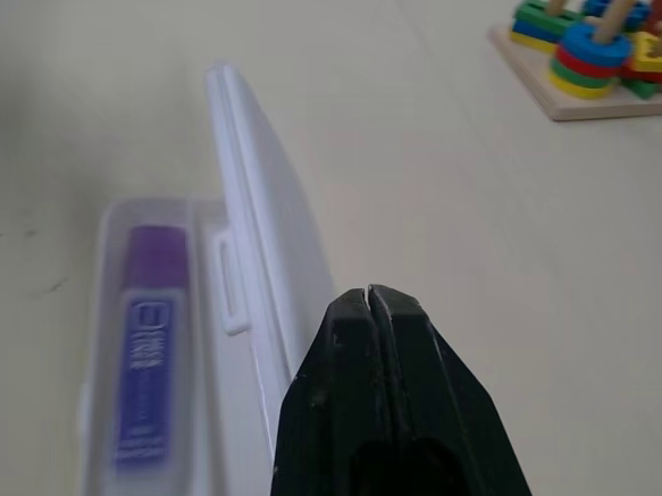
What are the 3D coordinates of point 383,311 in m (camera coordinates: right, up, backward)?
(0.009, -0.011, -0.078)

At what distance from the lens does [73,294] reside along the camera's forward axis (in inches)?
8.07

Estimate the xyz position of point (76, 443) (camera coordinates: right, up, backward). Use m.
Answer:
(-0.098, -0.076, -0.168)

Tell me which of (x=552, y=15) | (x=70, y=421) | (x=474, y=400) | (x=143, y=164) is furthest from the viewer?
(x=552, y=15)

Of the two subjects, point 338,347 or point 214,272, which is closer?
point 338,347

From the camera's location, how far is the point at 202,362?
19.3 cm

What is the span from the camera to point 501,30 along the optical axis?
0.416 meters

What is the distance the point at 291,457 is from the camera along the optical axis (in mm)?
57

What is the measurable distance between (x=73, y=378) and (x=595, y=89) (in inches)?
15.53

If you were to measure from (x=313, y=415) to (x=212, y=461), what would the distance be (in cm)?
13.2

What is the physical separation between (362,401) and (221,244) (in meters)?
0.175

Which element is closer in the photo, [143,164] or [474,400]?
[474,400]

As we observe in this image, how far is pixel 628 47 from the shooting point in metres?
0.337

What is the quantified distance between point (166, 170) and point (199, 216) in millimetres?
43

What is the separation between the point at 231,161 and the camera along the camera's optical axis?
12.7cm

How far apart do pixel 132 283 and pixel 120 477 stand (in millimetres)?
79

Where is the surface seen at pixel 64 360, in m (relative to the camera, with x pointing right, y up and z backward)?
(-0.114, -0.048, -0.186)

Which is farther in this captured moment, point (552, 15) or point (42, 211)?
point (552, 15)

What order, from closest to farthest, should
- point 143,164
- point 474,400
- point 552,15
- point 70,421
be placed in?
1. point 474,400
2. point 70,421
3. point 143,164
4. point 552,15

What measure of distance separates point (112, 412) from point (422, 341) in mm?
153

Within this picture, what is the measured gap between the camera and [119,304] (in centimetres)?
19.8

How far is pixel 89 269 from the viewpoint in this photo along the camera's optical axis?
214 mm

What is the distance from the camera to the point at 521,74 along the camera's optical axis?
1.250 ft
